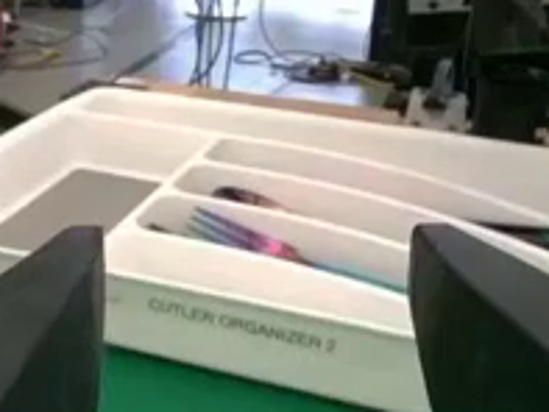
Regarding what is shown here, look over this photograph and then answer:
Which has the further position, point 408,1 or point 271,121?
point 271,121

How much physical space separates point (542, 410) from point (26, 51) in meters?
4.271

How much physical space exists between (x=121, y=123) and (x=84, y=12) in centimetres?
443.8

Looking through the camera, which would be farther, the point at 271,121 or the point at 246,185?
the point at 271,121

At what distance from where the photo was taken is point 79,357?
0.088m

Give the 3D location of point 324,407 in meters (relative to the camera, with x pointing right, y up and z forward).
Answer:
(0.022, -0.093, 0.435)

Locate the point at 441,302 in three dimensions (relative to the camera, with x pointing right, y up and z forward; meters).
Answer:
(0.017, -0.010, 0.100)

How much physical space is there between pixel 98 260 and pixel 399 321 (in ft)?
1.204

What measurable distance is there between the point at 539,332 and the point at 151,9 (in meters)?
5.130

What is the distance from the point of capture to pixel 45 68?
3898 mm

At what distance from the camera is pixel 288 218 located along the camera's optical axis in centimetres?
52.6

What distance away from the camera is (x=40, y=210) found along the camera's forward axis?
59.1 centimetres

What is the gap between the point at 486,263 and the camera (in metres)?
0.097

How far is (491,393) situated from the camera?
9.0 centimetres

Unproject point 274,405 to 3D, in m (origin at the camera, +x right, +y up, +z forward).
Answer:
(-0.001, -0.092, 0.433)

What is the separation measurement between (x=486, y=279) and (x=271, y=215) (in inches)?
17.08

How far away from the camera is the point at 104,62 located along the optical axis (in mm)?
4011

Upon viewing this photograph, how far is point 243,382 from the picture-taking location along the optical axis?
1.467 feet

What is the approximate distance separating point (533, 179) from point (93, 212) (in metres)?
0.301

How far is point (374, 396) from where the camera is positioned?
1.390 ft
